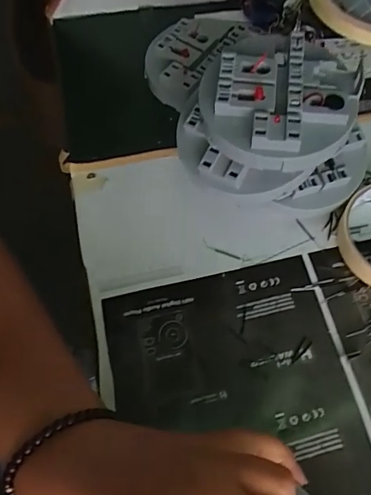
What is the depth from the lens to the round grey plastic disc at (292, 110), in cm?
28.9
